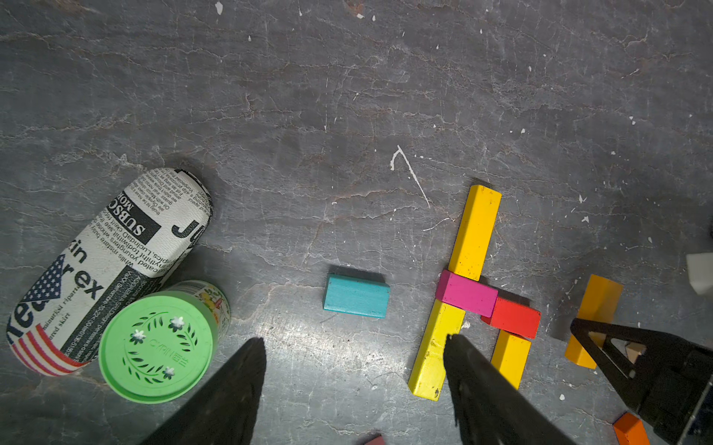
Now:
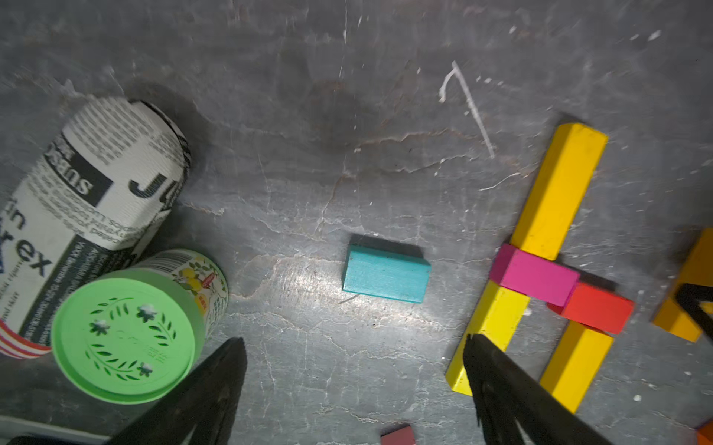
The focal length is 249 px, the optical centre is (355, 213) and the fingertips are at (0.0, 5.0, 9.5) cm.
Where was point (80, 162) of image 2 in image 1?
[137, 212]
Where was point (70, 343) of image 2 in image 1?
[111, 352]
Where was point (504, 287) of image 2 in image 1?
[445, 303]
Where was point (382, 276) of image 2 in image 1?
[353, 296]
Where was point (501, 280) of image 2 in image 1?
[443, 297]
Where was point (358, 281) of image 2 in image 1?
[335, 301]
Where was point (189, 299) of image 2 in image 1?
[209, 314]
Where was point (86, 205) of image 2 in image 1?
[138, 243]
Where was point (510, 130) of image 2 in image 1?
[439, 189]
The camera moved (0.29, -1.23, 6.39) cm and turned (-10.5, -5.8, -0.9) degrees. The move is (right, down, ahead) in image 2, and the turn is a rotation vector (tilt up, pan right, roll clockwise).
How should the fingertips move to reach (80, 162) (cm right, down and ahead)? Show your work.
In image 1: (137, 212)
Lens distortion: small
Without the rotation = (137, 212) rotated by (10.5, 5.8, 0.9) degrees = (175, 165)
Disparity in x = 175 - 80 = 95 px
Pixels from centre = 175 - 355 = -180 px
Depth = (focal length * move right - pixels from centre * move ahead) / disparity = (249 * 0.29 - (-180) * 6.39) / 95 = (72.21 - (-1150.2)) / 95 = 1222.41 / 95 = 12.9 cm
Right of the camera = (x - centre x) * depth / focal length = (80 - 355) * 12.9 / 249 = -14.2 cm
Down from the camera = (y - centre y) * depth / focal length = (162 - 213) * 12.9 / 249 = -2.6 cm
From the fingertips = (right, down, depth) - fingertips = (-14.2, -2.6, 12.9) - (0.0, 5.0, 9.5) = (-14.2, -7.6, 3.4) cm
Between the fingers? no
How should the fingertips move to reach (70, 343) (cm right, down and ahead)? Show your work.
In image 1: (111, 352)
Lens distortion: small
Without the rotation = (111, 352) rotated by (10.5, 5.8, 0.9) degrees = (170, 286)
Disparity in x = 170 - 70 = 100 px
Pixels from centre = 170 - 355 = -185 px
Depth = (focal length * move right - pixels from centre * move ahead) / disparity = (249 * 0.29 - (-185) * 6.39) / 100 = (72.21 - (-1182.15)) / 100 = 1254.36 / 100 = 12.5 cm
Right of the camera: about -14.3 cm
Down from the camera: about 6.2 cm
From the fingertips = (right, down, depth) - fingertips = (-14.3, 6.2, 12.5) - (0.0, 5.0, 9.5) = (-14.3, 1.2, 3.0) cm
Between the fingers? no
